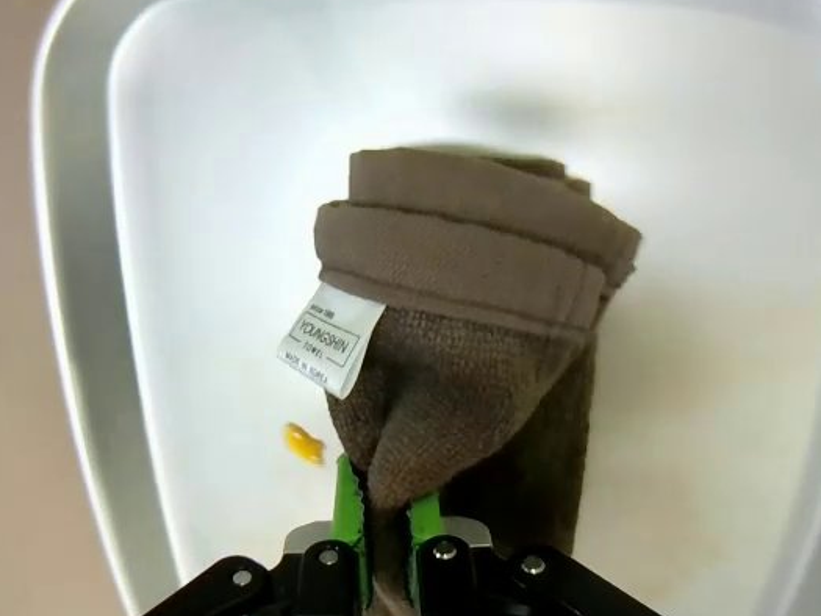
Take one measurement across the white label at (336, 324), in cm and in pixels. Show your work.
Real size: about 2.0 cm
Opposite edges: (310, 378), (351, 295)
Apparent size = sqrt((351 - 310)^2 + (378 - 295)^2) = 93 px
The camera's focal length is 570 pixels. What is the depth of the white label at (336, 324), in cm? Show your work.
Depth = focal length * real size / apparent size = 570 * 2.0 / 93 = 12.3 cm
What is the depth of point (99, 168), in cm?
18.2
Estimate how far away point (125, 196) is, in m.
0.19
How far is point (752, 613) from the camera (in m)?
0.17
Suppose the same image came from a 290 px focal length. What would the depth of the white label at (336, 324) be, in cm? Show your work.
Depth = focal length * real size / apparent size = 290 * 2.0 / 93 = 6.2 cm
